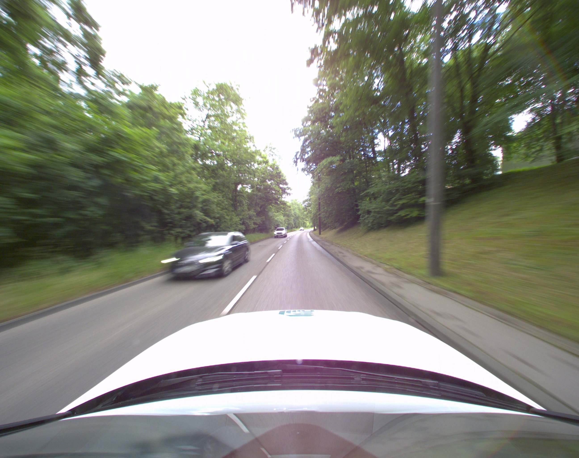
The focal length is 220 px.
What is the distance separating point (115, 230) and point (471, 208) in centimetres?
1527

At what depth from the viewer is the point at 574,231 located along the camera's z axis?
4.60 metres

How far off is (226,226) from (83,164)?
12.1 meters

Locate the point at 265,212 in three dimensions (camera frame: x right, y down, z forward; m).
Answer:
(-5.54, -2.99, 42.88)

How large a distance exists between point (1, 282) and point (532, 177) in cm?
1881

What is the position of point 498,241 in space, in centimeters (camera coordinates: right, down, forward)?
(539, 35, 569)

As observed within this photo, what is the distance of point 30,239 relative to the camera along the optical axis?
661 cm

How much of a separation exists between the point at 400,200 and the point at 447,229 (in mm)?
5636

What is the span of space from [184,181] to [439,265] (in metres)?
11.4

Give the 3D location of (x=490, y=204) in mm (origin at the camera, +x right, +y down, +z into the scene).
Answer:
(7865, -899, 8644)

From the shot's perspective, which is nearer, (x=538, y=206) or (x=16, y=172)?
(x=16, y=172)

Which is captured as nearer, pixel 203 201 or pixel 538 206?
pixel 538 206

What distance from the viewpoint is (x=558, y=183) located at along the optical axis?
7526 millimetres

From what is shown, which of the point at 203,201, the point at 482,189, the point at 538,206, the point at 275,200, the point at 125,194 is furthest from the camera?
the point at 275,200

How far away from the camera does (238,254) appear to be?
844 cm

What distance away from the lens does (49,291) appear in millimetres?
4654

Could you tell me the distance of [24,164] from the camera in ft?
14.1

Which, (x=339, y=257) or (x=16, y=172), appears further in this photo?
(x=339, y=257)

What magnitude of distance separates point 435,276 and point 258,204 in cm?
3741

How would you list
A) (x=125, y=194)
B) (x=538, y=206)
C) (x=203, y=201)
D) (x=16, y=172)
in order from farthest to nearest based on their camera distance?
(x=203, y=201) > (x=125, y=194) > (x=538, y=206) > (x=16, y=172)

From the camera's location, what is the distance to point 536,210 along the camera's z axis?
20.8ft

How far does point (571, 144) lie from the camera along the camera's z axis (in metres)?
7.37

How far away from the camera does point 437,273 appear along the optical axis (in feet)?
17.7
